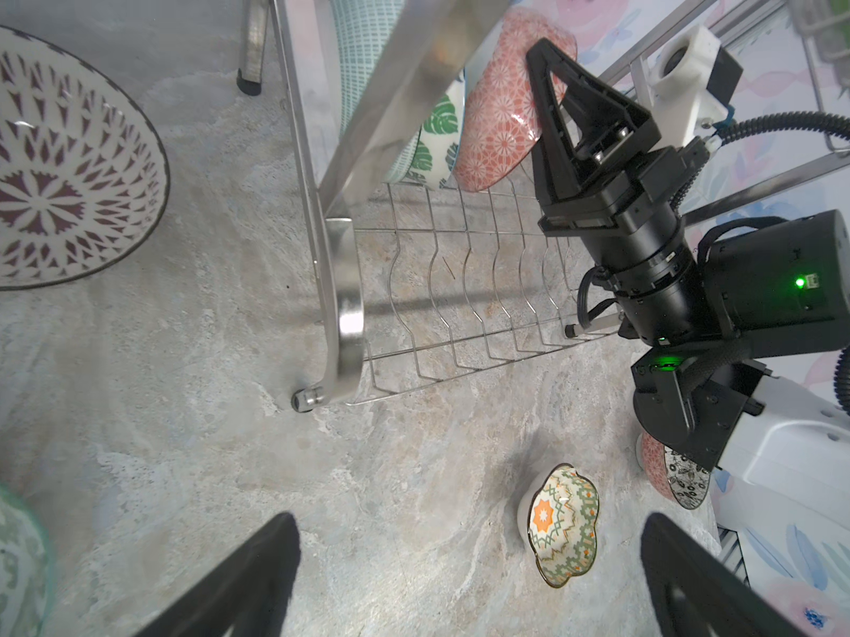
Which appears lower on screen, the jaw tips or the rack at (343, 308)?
the jaw tips
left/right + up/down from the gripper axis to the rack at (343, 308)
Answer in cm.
left 5.0 centimeters / up 3.1 centimeters
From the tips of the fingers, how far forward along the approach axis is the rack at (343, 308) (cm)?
~6.8 centimeters
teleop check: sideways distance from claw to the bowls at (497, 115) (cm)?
right 1.7 centimeters
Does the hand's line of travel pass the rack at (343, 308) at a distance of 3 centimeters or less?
nope
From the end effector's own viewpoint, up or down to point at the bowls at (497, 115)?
up
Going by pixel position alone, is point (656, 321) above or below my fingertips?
above
